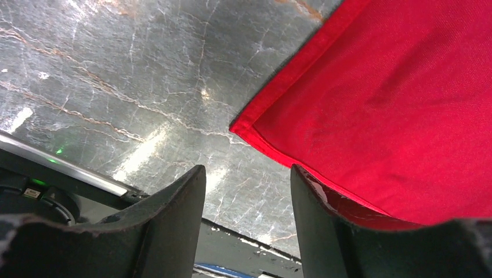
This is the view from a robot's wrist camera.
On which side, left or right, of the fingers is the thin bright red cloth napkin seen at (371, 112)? right
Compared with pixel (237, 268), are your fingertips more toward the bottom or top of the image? top
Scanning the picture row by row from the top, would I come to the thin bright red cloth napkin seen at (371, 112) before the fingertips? yes
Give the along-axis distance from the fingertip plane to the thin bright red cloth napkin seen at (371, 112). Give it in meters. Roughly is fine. 0.03 m
